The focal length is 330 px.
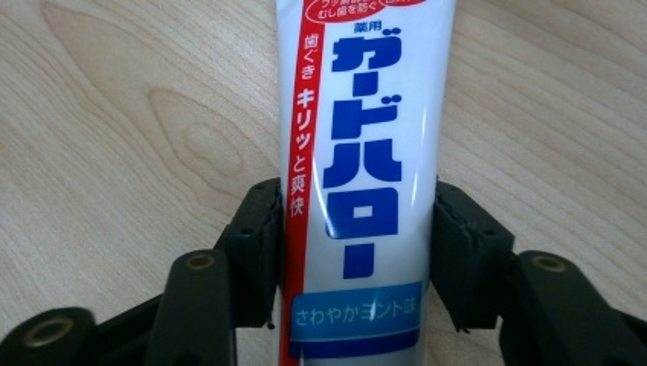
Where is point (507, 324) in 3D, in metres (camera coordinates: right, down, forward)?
(0.037, 0.028, 0.065)

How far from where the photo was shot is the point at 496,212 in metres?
0.110

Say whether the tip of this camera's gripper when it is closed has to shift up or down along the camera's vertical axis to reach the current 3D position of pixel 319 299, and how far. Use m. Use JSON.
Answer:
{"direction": "down", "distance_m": 0.021}

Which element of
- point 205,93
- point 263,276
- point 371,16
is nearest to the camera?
point 263,276

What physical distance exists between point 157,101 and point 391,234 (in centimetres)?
9.6

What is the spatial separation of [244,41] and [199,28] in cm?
1.8

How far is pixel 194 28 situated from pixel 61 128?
0.061 m

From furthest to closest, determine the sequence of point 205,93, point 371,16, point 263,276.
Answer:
1. point 205,93
2. point 371,16
3. point 263,276

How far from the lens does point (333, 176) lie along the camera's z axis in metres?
0.085

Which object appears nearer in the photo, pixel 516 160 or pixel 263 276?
pixel 263 276

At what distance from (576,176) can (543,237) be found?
23 millimetres

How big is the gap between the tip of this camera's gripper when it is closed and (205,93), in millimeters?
64

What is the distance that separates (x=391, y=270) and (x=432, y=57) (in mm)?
61

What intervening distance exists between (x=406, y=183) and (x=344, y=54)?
0.043 meters

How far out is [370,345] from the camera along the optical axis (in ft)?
0.241

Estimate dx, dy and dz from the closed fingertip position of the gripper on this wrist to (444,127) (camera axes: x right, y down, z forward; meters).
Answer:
(0.033, -0.025, 0.001)

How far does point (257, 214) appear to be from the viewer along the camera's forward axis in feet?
0.238

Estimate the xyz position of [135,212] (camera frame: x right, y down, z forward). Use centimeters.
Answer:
(-6.6, 1.1, 11.6)

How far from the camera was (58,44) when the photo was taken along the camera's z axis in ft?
0.406

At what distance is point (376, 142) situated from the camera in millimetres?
87

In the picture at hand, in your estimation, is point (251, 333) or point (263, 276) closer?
point (263, 276)

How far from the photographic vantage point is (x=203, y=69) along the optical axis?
0.393ft

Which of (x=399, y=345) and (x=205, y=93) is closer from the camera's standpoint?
(x=399, y=345)

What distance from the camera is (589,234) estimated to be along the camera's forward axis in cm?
10.8

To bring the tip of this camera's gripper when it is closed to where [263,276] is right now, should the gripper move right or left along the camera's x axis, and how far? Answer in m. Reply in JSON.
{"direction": "left", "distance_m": 0.021}

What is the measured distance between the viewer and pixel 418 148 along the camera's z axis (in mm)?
87

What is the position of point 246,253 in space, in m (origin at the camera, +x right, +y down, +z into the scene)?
(-0.015, 0.014, 0.065)
